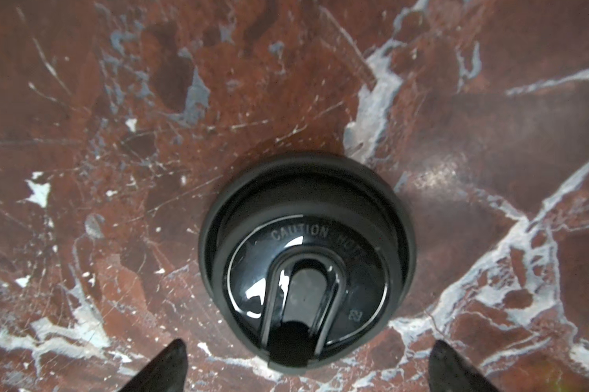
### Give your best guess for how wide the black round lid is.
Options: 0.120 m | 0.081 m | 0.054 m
0.081 m

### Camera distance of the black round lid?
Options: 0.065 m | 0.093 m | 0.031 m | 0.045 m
0.093 m

